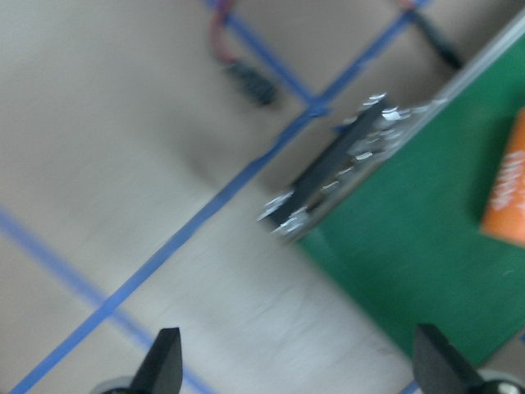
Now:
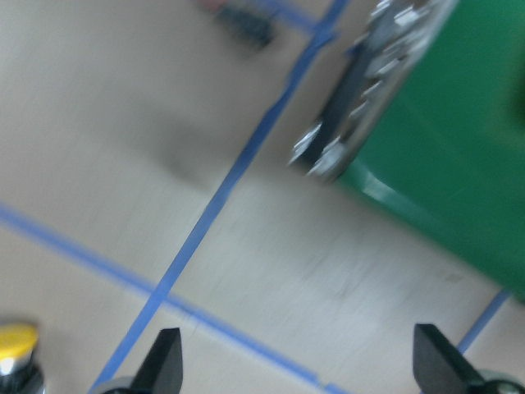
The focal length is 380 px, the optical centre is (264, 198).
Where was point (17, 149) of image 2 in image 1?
[80, 114]
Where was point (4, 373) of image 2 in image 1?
out of view
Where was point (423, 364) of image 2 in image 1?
on the gripper
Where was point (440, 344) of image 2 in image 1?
on the gripper
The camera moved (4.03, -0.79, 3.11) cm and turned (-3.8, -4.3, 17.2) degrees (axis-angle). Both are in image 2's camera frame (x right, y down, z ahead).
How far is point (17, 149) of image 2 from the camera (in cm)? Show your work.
Same point in image 1: (80, 114)
Lens distortion: small
Corrected for the turn = (80, 114) rotated by (3.8, 4.3, -17.2) degrees = (92, 144)
Disparity in x = 92 - 17 = 75 px
Pixels from centre = 92 - 264 = -172 px
Depth = (focal length × move right - pixels from centre × move ahead) / disparity = (380 × 4.03 - (-172) × 3.11) / 75 = (1531.4 - (-534.92)) / 75 = 2066.32 / 75 = 27.6 cm
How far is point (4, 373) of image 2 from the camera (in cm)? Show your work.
Same point in image 1: out of view, so can't triangulate
Depth ≈ 27.4 cm
